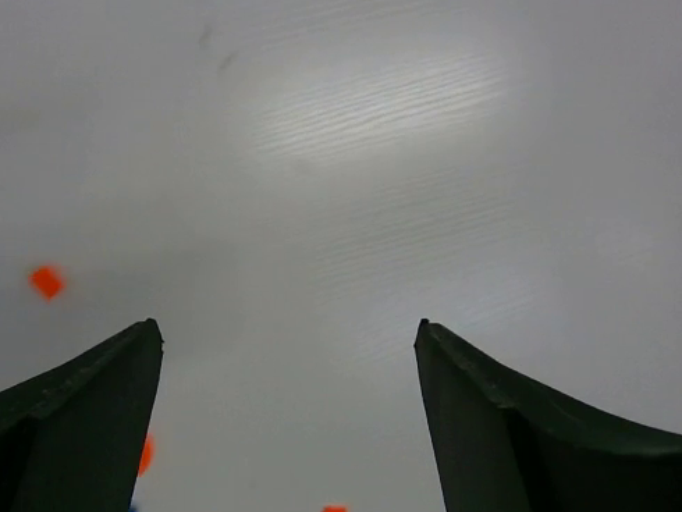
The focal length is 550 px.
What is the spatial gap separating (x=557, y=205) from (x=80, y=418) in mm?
337

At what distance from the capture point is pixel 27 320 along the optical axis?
0.29 meters

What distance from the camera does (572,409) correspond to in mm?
87

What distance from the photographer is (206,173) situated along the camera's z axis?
0.990ft

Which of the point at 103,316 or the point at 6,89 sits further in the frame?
the point at 103,316

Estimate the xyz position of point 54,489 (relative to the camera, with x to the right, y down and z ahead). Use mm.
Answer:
(-47, 38, 86)

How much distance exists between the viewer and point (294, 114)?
30.9 centimetres

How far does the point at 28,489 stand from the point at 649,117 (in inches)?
16.06

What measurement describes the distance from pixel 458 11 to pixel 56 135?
236 mm

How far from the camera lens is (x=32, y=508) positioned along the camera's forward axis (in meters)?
0.08

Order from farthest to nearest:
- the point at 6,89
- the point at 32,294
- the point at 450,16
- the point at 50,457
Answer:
1. the point at 450,16
2. the point at 32,294
3. the point at 6,89
4. the point at 50,457

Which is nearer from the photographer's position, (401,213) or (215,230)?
(215,230)

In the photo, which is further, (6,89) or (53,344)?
(53,344)

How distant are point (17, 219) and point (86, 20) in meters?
0.11

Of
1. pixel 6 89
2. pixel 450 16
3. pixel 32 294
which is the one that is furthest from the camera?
pixel 450 16

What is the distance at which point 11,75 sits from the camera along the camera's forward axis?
26.6 cm

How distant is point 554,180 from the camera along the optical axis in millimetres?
363

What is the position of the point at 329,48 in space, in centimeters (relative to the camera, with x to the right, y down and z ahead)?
(-0.7, -11.6, 30.7)

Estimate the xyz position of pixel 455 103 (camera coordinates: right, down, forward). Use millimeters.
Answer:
(69, -92, 334)

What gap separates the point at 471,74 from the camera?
13.11 inches

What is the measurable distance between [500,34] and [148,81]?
20.7 cm

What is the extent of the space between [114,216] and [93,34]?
0.308 ft

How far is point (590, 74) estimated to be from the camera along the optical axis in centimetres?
35.5
